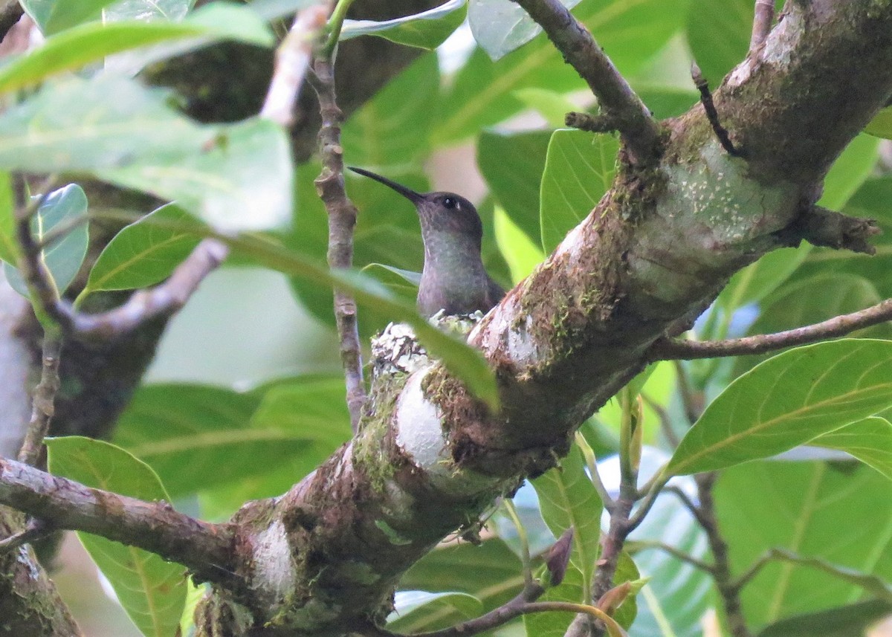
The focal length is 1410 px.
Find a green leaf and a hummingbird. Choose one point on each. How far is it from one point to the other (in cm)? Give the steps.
Green leaf: at (233, 430), depth ≈ 43.3 cm
Hummingbird: at (447, 252), depth ≈ 43.3 cm
Offset in the image plane ≈ 8.6 cm
Depth offset = 43.3 − 43.3 = 0.0 cm
Total distance = √(offset in the image plane² + depth offset²) = √(8.6² + 0.0²) = 8.6 cm
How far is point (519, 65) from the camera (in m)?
0.497
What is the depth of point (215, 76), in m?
0.394
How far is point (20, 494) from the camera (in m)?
0.269
